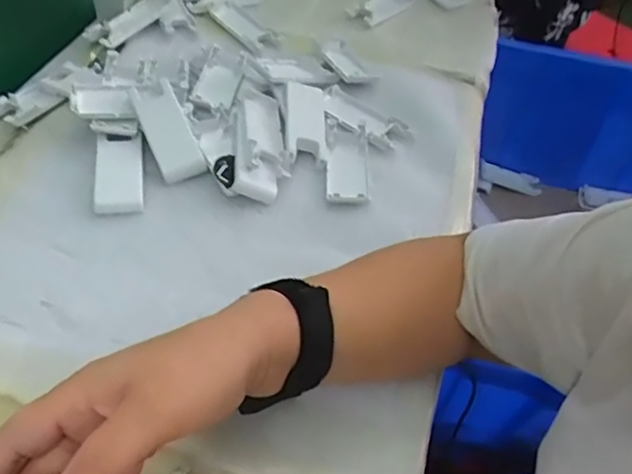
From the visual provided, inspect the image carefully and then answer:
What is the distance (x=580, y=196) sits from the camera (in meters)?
0.89

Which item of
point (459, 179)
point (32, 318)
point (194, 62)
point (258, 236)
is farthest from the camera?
point (194, 62)

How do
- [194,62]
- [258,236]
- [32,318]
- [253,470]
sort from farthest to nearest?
1. [194,62]
2. [258,236]
3. [32,318]
4. [253,470]

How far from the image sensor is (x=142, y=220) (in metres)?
0.47

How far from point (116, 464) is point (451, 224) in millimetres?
364

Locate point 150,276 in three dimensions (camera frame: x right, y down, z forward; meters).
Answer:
(-0.126, 0.030, 0.440)

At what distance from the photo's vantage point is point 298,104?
55.3cm

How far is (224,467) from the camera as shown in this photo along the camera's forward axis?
355mm

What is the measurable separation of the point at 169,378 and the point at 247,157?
264 mm

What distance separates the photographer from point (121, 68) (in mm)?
544

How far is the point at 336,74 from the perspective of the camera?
0.60 metres

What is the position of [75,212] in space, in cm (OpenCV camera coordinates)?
(-19.0, -1.9, 45.5)

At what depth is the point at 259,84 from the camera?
0.57 meters

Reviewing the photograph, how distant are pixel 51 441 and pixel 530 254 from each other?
0.26m

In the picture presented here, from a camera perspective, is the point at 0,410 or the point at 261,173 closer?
the point at 0,410

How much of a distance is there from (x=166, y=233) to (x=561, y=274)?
30.1 cm

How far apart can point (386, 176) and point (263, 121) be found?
0.12 m

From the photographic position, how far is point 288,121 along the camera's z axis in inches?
21.11

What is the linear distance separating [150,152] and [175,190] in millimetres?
45

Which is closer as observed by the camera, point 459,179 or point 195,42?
point 459,179

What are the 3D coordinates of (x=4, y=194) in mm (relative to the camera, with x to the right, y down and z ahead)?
(-248, -34, 459)

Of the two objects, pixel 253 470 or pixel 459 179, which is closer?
pixel 253 470

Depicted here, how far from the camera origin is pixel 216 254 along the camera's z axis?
1.524 ft
